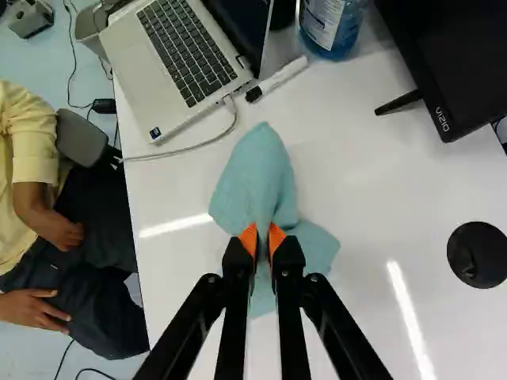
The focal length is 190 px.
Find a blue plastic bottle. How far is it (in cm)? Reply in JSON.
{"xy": [329, 23], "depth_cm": 26.2}
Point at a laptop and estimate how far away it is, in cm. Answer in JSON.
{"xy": [180, 55], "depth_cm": 34.9}
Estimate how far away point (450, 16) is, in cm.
18.4
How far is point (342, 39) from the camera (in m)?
0.28
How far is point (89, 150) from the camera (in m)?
0.43
